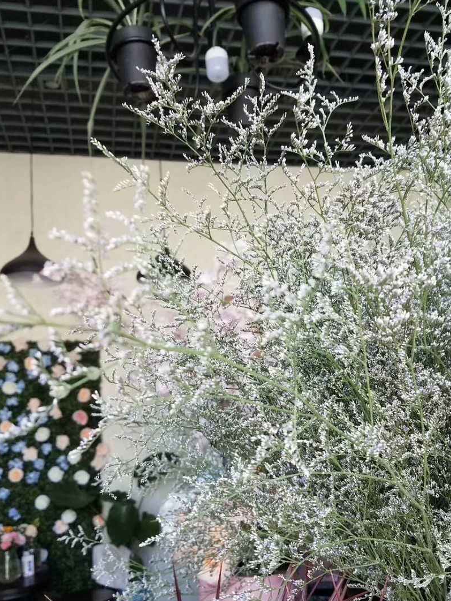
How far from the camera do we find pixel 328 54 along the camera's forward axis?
2274 mm

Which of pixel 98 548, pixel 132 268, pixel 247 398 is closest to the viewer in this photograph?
pixel 132 268

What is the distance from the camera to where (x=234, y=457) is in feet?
2.02

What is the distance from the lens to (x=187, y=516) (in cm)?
58

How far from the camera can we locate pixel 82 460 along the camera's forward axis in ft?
13.8

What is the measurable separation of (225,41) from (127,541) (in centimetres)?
309

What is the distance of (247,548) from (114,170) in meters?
4.13

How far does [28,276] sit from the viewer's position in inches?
125

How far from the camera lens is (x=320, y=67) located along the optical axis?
2.98 m

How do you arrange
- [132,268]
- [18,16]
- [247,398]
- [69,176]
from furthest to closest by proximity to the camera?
[69,176] > [18,16] > [247,398] > [132,268]

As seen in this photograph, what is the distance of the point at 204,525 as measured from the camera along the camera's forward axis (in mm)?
654

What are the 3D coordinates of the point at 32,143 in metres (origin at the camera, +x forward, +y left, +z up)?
(4.38, 1.45, 1.18)

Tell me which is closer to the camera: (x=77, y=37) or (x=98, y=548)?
(x=77, y=37)

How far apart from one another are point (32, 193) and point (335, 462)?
439 cm

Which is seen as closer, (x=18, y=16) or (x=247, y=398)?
(x=247, y=398)

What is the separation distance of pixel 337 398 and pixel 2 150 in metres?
4.48

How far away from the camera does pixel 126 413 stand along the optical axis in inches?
18.7

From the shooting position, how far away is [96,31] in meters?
2.78

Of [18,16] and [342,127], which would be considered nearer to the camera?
[18,16]

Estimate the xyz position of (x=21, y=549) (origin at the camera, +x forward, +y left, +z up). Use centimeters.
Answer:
(393, 141, -172)

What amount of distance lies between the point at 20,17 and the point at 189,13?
866 mm

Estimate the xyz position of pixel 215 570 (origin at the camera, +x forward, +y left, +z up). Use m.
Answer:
(0.93, 0.02, -0.45)

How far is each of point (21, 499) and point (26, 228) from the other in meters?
2.01
